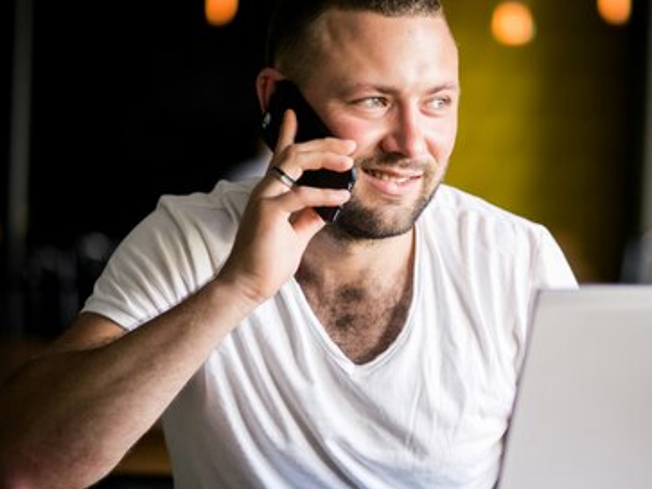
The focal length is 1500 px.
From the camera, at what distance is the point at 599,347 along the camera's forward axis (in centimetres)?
144

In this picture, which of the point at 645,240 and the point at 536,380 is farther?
the point at 645,240

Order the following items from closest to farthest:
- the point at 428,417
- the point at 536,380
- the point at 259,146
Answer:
the point at 536,380, the point at 428,417, the point at 259,146

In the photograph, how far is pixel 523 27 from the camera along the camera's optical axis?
292 inches

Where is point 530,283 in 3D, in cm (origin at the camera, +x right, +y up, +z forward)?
(31, -6, 227)

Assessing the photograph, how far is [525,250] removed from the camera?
2306mm

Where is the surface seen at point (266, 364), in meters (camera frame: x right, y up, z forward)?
(-0.08, -0.17, 2.12)

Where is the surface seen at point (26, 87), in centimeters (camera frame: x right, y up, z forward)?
(-208, 109, 1059)

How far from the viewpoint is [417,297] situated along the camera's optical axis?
2206mm

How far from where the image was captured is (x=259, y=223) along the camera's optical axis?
6.31 feet

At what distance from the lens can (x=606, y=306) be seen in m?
1.43

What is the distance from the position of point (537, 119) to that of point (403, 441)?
862 cm

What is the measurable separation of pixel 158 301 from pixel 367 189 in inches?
13.0

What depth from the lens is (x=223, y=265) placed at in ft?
6.50

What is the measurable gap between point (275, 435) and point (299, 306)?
0.61ft

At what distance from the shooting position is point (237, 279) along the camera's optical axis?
6.29 feet

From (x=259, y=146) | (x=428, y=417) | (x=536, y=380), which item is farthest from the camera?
(x=259, y=146)

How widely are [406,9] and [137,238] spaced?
51 cm

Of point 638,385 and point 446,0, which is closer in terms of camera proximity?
point 638,385

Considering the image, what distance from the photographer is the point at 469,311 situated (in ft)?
7.27

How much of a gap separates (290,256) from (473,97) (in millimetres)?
8666

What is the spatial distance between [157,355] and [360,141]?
449 millimetres
